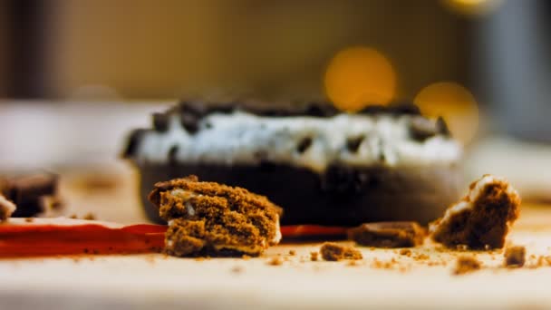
Distance of the small chocolate chunk at (388, 235) from the lens? Answer in inches. Return JSON.
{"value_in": 9.5}
how long the broken cookie piece at (215, 218) is? Answer in inches. Return JSON.
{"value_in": 1.1}
Range to the broken cookie piece at (215, 218)? Answer in inches. Return JSON.
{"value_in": 8.8}
